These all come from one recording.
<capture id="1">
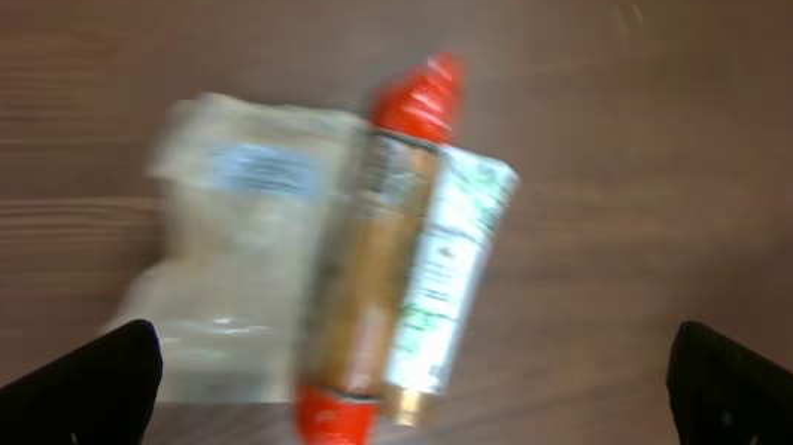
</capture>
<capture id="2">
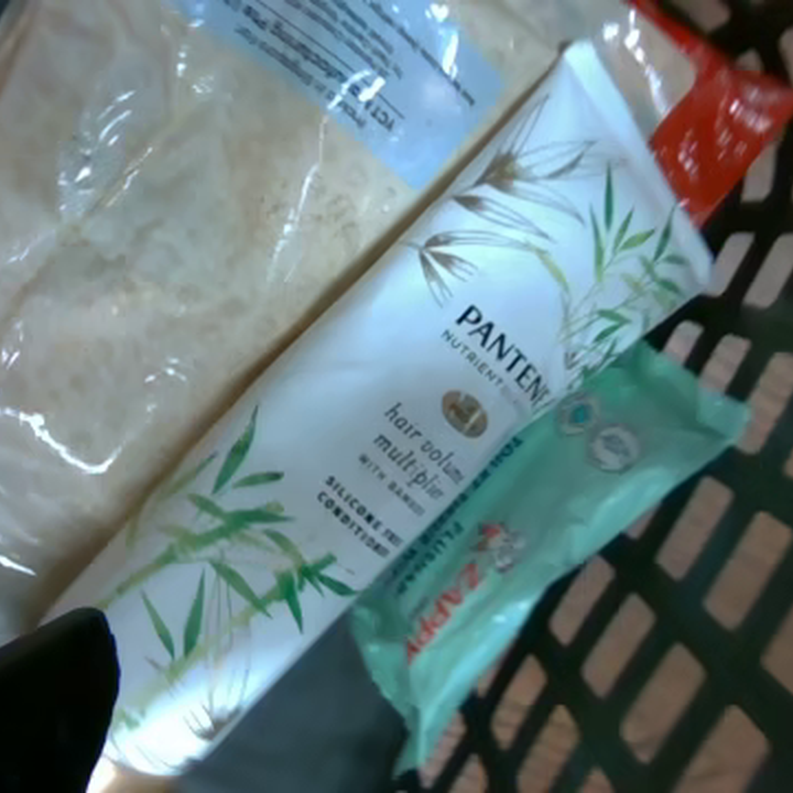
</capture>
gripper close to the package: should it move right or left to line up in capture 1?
Left
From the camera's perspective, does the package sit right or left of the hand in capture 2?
Right
